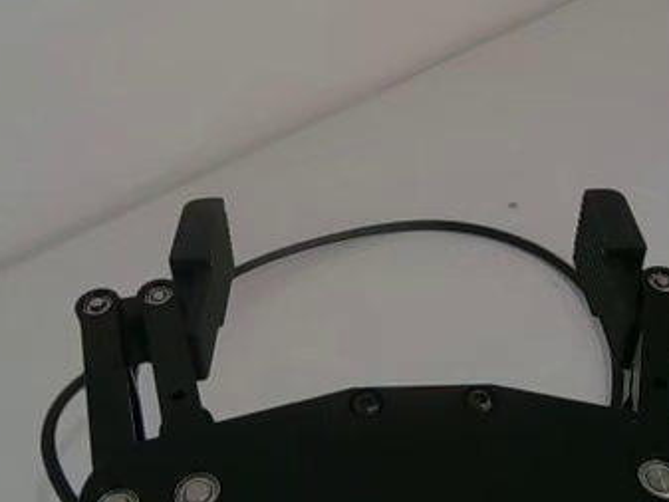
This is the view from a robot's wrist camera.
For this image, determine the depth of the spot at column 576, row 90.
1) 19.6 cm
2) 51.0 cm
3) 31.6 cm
2
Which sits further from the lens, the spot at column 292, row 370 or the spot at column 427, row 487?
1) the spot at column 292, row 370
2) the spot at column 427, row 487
1
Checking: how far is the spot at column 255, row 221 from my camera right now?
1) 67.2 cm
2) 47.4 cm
2
